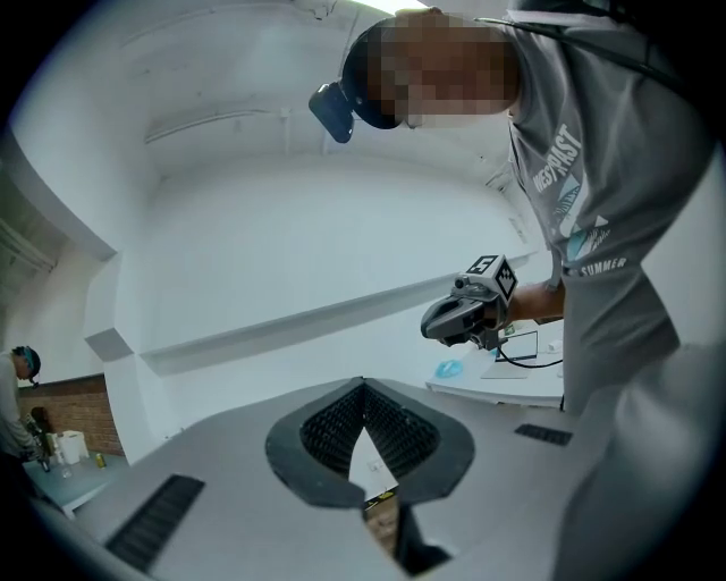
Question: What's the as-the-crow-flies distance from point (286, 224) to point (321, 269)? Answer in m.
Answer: 0.386

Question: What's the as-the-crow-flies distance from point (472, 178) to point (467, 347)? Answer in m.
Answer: 2.521

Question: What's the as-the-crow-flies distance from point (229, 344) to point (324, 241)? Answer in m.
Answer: 0.862

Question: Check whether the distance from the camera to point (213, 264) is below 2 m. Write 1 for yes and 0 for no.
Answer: 1

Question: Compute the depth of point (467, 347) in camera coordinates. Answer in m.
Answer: 1.350

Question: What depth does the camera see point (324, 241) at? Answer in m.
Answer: 1.045

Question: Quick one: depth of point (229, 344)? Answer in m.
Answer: 0.840

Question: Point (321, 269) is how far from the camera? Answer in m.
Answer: 0.990

